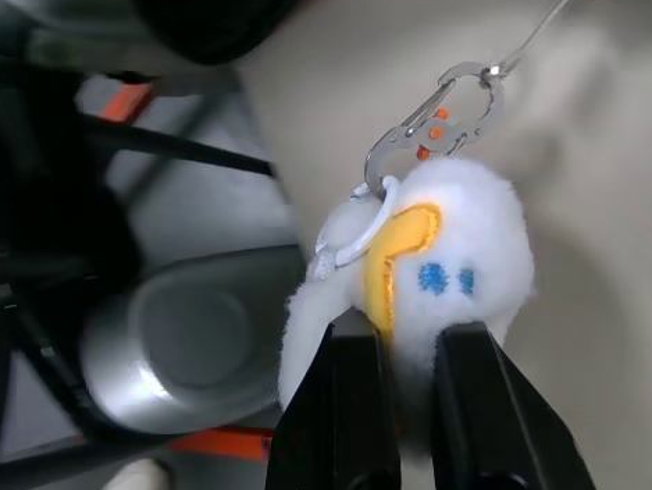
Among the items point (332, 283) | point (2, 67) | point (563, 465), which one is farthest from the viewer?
point (2, 67)

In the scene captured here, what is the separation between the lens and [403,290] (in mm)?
80

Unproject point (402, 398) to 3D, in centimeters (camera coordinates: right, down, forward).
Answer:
(1.2, 2.3, 8.2)

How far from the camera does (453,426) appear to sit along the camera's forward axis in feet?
0.220

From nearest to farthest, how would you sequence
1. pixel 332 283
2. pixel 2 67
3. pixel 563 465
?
pixel 563 465
pixel 332 283
pixel 2 67

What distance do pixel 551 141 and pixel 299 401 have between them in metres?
0.088

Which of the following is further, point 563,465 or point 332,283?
point 332,283

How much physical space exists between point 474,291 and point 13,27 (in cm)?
25.9

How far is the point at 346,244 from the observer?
0.099 meters

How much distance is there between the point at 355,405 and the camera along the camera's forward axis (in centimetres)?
6.8

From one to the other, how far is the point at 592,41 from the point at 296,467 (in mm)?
109

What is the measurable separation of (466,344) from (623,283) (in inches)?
2.47

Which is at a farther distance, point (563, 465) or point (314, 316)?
point (314, 316)

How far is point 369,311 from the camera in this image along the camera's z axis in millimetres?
83

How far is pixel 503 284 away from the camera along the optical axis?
3.45 inches

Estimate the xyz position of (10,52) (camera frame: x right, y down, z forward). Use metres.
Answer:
(-0.152, -0.093, 0.272)

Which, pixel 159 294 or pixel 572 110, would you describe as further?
pixel 159 294

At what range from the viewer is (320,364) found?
0.254 feet

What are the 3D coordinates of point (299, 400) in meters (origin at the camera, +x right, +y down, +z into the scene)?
(-0.003, 0.021, 0.072)

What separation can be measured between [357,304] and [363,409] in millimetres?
24

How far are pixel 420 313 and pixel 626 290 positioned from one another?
66 mm

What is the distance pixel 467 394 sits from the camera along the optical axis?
0.069 metres

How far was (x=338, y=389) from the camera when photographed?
0.231 feet
